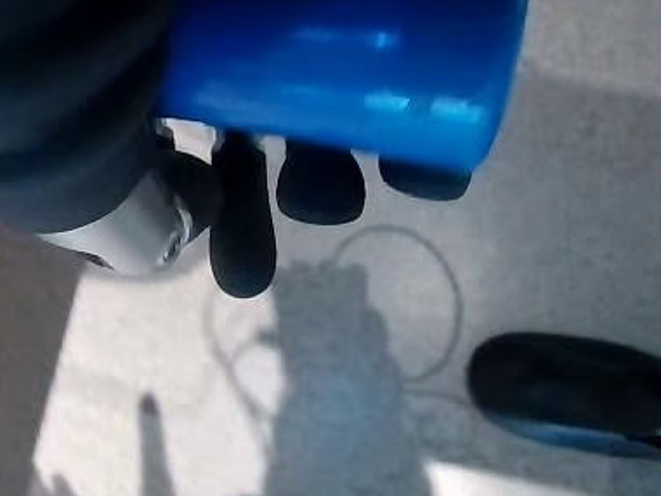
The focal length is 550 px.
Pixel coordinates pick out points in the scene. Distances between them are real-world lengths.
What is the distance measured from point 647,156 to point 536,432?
24.4 centimetres

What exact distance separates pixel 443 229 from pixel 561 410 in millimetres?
159

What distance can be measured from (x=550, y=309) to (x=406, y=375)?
126 millimetres

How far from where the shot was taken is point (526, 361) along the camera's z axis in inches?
17.55

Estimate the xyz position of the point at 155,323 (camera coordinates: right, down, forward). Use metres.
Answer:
(-0.152, 0.066, 0.461)

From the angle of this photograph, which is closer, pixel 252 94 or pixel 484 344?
pixel 252 94

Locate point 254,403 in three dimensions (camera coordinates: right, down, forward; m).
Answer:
(-0.064, 0.129, 0.452)

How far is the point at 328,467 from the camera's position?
44.8cm

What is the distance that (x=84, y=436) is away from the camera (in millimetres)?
442

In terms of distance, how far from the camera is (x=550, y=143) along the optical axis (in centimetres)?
49.1

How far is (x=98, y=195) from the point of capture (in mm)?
79

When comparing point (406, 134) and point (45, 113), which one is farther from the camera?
point (406, 134)

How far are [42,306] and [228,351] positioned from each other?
16.9 centimetres

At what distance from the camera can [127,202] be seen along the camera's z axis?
0.301 feet

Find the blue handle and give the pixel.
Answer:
[351, 52]

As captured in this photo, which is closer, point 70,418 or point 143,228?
point 143,228

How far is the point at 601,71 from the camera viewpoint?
502 millimetres

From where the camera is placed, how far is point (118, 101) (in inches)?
2.71
